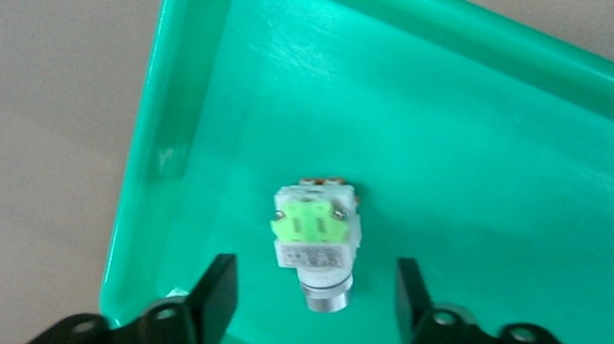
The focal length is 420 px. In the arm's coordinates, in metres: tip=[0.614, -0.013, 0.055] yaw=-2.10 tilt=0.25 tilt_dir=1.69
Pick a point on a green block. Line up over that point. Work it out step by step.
Green block: pixel (316, 237)
Spot straight below the gripper: (332, 253)
Error right in the image: about -0.007 m
Error up in the image: about 0.008 m
Image right, in the arm's axes = (cos(yaw), sin(yaw)) = (cos(-2.10), sin(-2.10)) = (-0.505, -0.863)
Image up, in the arm's axes = (-sin(yaw), cos(yaw)) = (0.863, -0.505)
Move = error right * image right + error up * image up = -0.007 * (-0.505, -0.863) + 0.008 * (0.863, -0.505) = (0.010, 0.002) m
New position = tip + move = (0.614, -0.013) + (0.010, 0.002) = (0.624, -0.011) m
Distance to move = sqrt(0.010^2 + 0.002^2) = 0.010 m
Lined up before the move (within 0.02 m)? 0.010 < 0.02, so yes
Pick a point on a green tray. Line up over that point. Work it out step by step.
Green tray: pixel (199, 66)
Spot straight below the gripper: (332, 253)
Error right in the image: about -0.071 m
Error up in the image: about 0.085 m
Image right, in the arm's axes = (cos(yaw), sin(yaw)) = (cos(-2.10), sin(-2.10)) = (-0.505, -0.863)
Image up, in the arm's axes = (-sin(yaw), cos(yaw)) = (0.863, -0.505)
Move = error right * image right + error up * image up = -0.071 * (-0.505, -0.863) + 0.085 * (0.863, -0.505) = (0.109, 0.018) m
New position = tip + move = (0.614, -0.013) + (0.109, 0.018) = (0.723, 0.005) m
Distance to move = sqrt(0.109^2 + 0.018^2) = 0.110 m
Lined up before the move (within 0.02 m)? 0.110 >= 0.02, so no
